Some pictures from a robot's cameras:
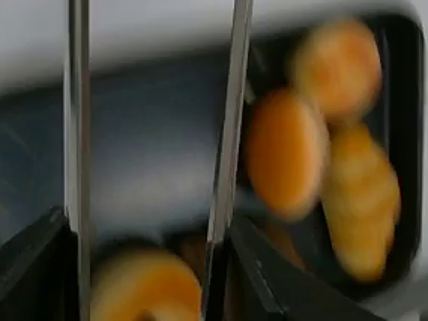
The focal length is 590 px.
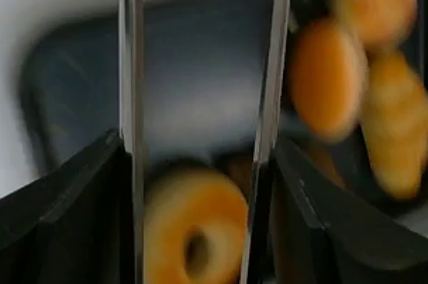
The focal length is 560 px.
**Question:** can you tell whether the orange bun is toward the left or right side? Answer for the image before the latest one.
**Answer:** right

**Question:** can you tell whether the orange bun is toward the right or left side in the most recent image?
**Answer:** right

